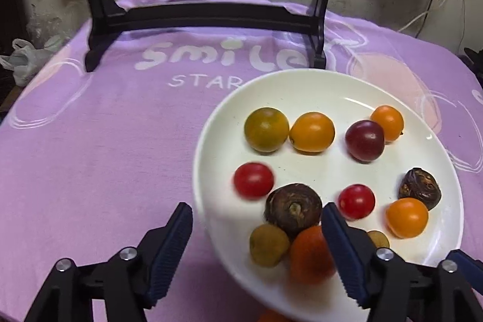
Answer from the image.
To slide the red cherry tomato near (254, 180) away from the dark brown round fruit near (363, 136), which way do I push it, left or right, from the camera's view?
left
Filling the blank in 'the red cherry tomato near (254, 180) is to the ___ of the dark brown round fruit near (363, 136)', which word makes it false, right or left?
right
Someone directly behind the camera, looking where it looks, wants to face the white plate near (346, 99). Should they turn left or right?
right
